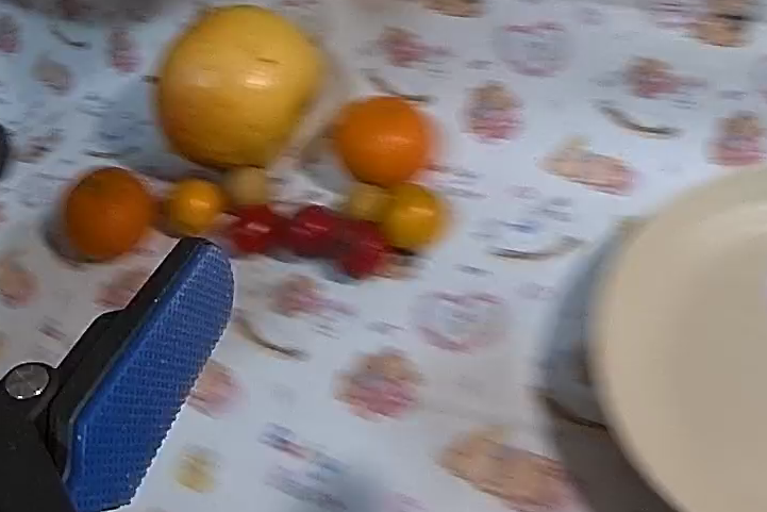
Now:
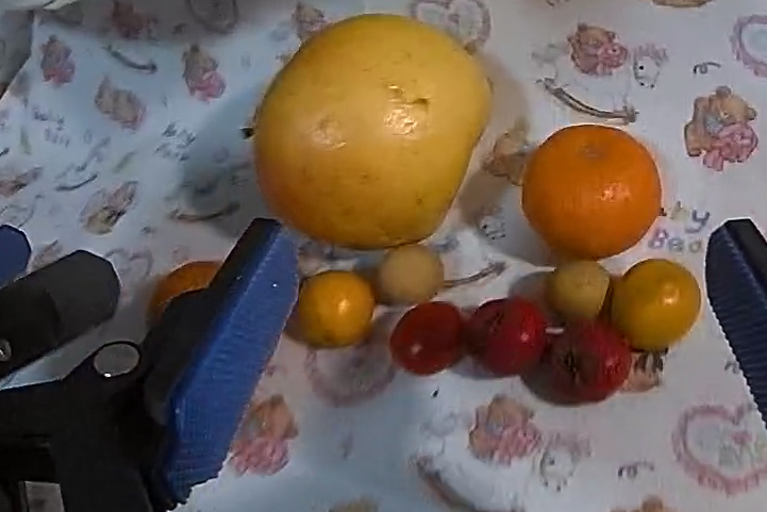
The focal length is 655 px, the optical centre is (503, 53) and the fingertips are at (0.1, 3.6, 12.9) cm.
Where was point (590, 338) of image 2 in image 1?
[358, 229]
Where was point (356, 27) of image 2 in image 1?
[235, 11]
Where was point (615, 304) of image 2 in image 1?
[381, 213]
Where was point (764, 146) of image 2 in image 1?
[524, 128]
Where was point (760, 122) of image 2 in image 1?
[520, 110]
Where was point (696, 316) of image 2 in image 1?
[439, 228]
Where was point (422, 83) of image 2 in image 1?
[270, 51]
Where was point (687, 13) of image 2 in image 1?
[464, 21]
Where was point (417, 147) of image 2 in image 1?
[260, 92]
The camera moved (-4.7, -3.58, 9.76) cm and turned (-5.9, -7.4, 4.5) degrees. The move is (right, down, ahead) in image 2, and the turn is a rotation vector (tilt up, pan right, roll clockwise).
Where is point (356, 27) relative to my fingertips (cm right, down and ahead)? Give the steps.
In image 1: (235, 11)
Lens distortion: large, but it has little effect on this depth
With the camera's turn undone = (235, 11) rotated by (5.9, 7.4, -4.5) degrees = (322, -37)
Disparity in y = -37 − 27 = -64 px
Pixels from centre = -37 − 53 = -90 px
Depth = (focal length × move down − pixels from centre × move ahead) / disparity = (655 × (-3.58) − (-90) × 9.76) / (-64) = (-2344.9 − (-878.4)) / (-64) = -1466.5 / (-64) = 22.9 cm
Right of the camera = (x − centre x) × depth / focal length = (356 − 503) × 22.9 / 655 = -5.1 cm
Down from the camera = (y − centre y) × depth / focal length = (27 − 53) × 22.9 / 655 = -0.9 cm
From the fingertips = (right, down, depth) − fingertips = (-5.1, -0.9, 22.9) − (0.1, 3.6, 12.9) = (-5.2, -4.5, 10.0) cm
Between the fingers? no
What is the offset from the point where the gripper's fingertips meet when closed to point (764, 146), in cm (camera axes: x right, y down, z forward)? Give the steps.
In image 1: (524, 128)
Lens distortion: too large to triangulate
Depth ≈ 24.7 cm
Right of the camera ≈ 10.5 cm
Down from the camera ≈ 3.8 cm
From the fingertips = (right, down, depth) − fingertips = (10.5, 3.8, 24.7) − (0.1, 3.6, 12.9) = (10.4, 0.2, 11.8) cm
Between the fingers? no
